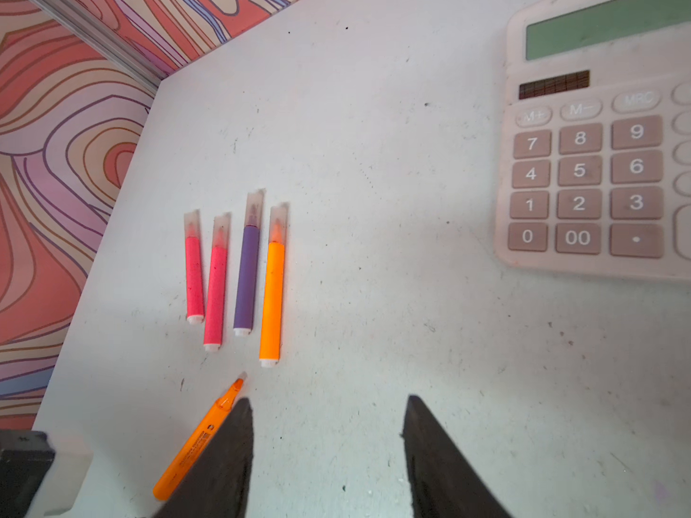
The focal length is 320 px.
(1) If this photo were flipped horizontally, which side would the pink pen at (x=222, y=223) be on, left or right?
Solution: Right
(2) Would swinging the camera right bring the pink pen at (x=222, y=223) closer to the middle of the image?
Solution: No
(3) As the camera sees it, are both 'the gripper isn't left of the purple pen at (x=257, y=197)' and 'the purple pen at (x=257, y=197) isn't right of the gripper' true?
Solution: Yes
